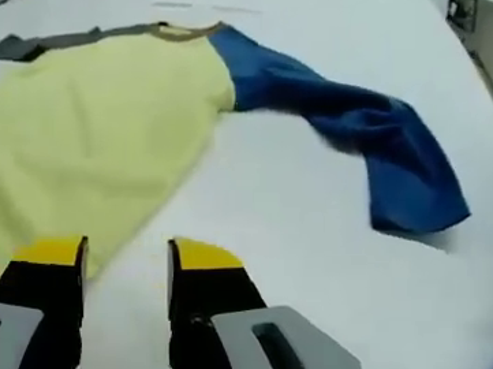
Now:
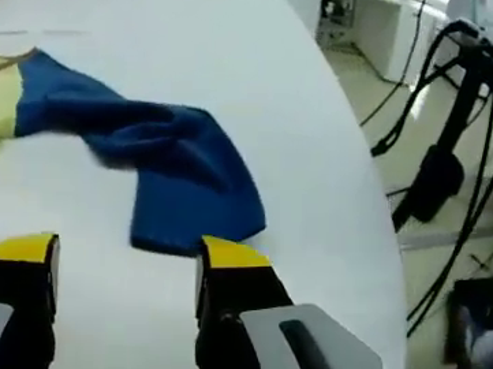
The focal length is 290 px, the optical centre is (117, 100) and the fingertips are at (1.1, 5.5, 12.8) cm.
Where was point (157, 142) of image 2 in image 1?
[384, 130]
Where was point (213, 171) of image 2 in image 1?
[423, 162]
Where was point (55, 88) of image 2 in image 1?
[264, 64]
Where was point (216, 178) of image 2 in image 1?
[425, 169]
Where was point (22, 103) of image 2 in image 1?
[236, 76]
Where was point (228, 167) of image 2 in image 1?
[433, 159]
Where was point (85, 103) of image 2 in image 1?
[311, 82]
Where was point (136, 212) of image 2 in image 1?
[372, 196]
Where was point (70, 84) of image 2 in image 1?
[274, 61]
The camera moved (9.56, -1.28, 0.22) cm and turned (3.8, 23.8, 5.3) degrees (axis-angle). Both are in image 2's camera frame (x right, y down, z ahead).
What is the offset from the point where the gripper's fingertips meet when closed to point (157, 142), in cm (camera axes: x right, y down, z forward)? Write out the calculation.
Same point in image 1: (384, 130)
Lens distortion: too large to triangulate
Depth ≈ 21.9 cm
Right of the camera = (x - centre x) × depth / focal length = (157 - 117) × 21.9 / 290 = 3.0 cm
Down from the camera = (y - centre y) × depth / focal length = (142 - 100) × 21.9 / 290 = 3.2 cm
Offset = (right, down, depth) - fingertips = (3.0, 3.2, 21.9) - (1.1, 5.5, 12.8) = (1.9, -2.3, 9.1) cm
Between the fingers? no
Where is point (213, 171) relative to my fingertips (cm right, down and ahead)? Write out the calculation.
Same point in image 1: (423, 162)
Lens distortion: too large to triangulate
Depth ≈ 19.4 cm
Right of the camera ≈ 6.9 cm
Down from the camera ≈ 5.0 cm
Offset = (right, down, depth) - fingertips = (6.9, 5.0, 19.4) - (1.1, 5.5, 12.8) = (5.8, -0.5, 6.6) cm
Between the fingers? no
